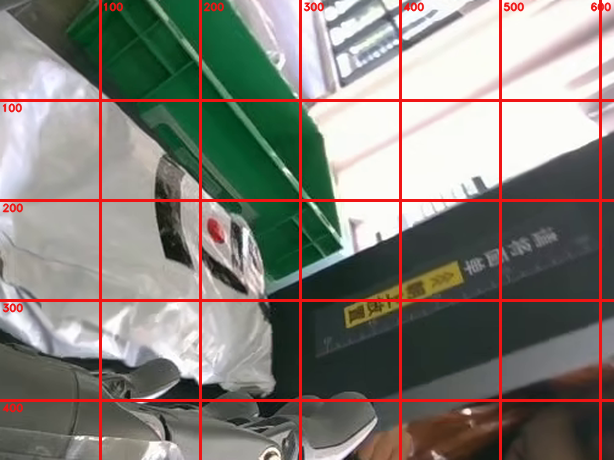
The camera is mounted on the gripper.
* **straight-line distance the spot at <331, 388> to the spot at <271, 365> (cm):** 6
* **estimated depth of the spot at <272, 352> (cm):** 42
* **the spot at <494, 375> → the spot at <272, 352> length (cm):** 17
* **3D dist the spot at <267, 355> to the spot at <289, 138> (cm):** 40
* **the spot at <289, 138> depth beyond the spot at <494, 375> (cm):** 41
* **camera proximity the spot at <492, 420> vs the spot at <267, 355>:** spot at <267, 355>
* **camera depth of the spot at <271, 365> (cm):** 41
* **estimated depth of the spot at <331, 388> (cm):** 37
